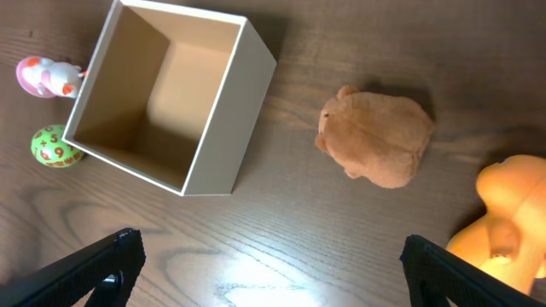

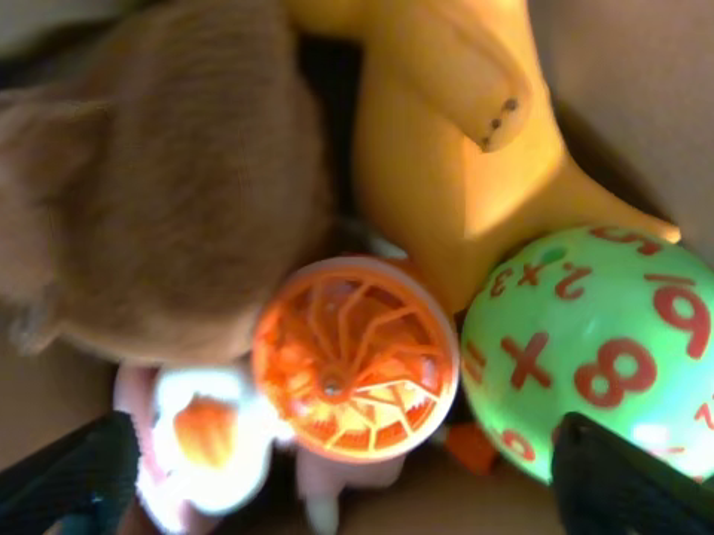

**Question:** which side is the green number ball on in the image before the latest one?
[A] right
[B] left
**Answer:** [B]

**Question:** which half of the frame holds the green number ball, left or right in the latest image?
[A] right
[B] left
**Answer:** [A]

